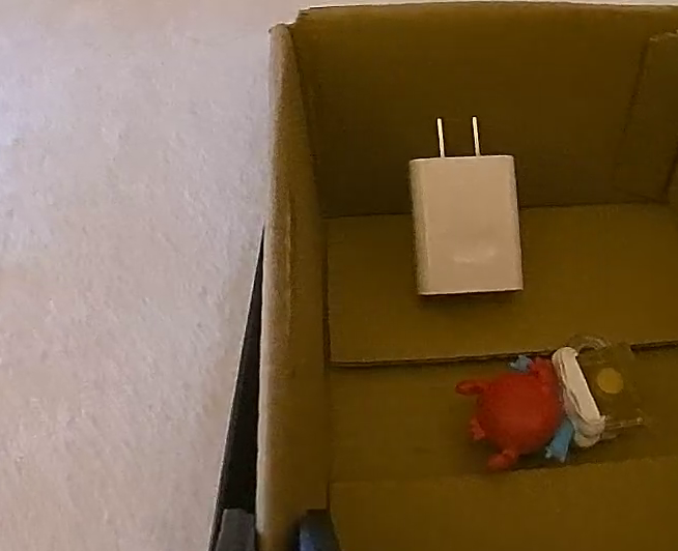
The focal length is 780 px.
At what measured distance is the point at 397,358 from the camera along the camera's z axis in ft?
0.850

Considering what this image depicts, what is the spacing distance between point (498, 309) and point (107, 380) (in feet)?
0.488

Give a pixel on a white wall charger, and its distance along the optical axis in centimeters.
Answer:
[465,224], 25.6 centimeters

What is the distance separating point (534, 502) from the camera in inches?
9.06

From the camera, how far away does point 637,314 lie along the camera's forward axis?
26.5cm

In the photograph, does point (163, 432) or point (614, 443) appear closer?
point (614, 443)

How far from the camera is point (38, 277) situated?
0.320 meters

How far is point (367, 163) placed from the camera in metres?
0.274

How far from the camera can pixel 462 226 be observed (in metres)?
0.256

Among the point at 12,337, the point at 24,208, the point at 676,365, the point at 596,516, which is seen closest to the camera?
the point at 596,516

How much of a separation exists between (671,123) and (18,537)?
0.917ft

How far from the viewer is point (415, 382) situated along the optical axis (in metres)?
0.257

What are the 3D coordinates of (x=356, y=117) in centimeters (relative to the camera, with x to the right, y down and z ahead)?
(0.6, -5.4, 26.1)

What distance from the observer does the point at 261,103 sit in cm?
37.0

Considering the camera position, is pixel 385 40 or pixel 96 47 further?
pixel 96 47

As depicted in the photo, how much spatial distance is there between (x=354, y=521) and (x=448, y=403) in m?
0.052

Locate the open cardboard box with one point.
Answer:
[289,294]

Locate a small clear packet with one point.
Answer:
(600, 386)

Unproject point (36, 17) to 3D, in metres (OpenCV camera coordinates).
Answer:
(-0.187, -0.168, 0.445)

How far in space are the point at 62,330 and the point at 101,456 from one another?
61 mm

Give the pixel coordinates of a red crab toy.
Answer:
(509,421)
